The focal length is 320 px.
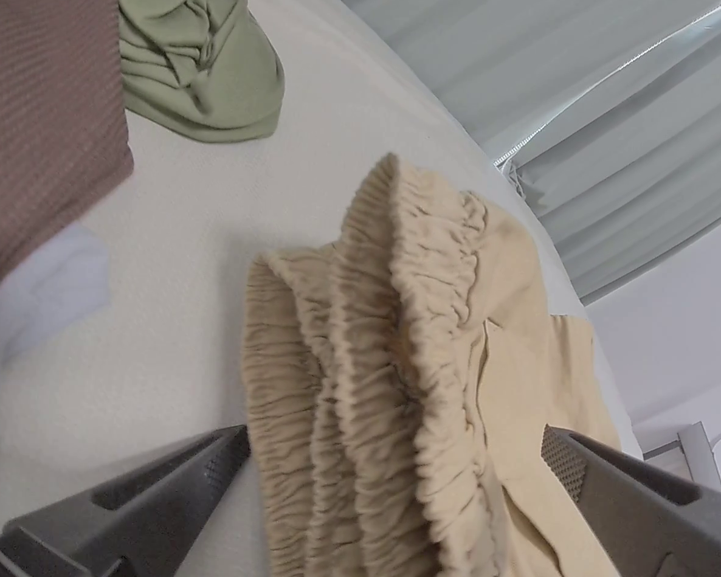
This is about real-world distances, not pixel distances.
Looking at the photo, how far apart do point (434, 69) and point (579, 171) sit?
0.802 m

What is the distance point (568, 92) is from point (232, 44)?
1.319 metres

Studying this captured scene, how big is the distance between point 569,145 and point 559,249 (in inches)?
25.15

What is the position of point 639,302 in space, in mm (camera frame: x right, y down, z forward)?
(1764, 104, 1555)

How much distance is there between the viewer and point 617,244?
1460mm

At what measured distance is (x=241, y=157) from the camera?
13.2 cm

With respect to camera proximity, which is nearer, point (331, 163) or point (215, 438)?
point (215, 438)

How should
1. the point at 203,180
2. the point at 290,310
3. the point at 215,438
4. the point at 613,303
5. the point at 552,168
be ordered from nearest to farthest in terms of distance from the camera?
1. the point at 215,438
2. the point at 290,310
3. the point at 203,180
4. the point at 552,168
5. the point at 613,303

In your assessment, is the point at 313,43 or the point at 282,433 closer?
the point at 282,433

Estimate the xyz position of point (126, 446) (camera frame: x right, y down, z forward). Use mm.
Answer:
(-55, 36, 59)

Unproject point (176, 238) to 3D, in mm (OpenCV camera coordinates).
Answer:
(-60, -16, 94)

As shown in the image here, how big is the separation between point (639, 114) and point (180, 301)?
1589 mm

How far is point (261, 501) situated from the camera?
7.7 centimetres

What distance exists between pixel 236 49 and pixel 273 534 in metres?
0.175

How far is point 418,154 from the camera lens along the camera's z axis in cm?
32.2

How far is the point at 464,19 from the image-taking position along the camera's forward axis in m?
0.779

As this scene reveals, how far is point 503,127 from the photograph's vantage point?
1.070m

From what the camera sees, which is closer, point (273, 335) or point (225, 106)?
point (273, 335)

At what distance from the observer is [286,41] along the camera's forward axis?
22.8 cm

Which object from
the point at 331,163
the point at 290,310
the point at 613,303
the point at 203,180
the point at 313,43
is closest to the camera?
the point at 290,310

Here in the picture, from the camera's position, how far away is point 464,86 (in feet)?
3.168

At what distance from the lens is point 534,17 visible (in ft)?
2.394

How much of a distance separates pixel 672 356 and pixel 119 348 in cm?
233.6
